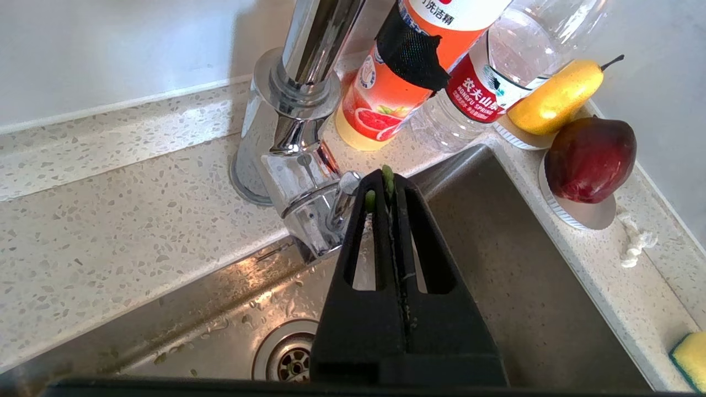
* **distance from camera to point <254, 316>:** 43.4 centimeters
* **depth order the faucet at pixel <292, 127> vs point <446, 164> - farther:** point <446, 164>
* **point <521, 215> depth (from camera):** 41.4 centimeters
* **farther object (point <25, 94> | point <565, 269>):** point <565, 269>
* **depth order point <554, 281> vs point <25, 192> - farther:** point <554, 281>
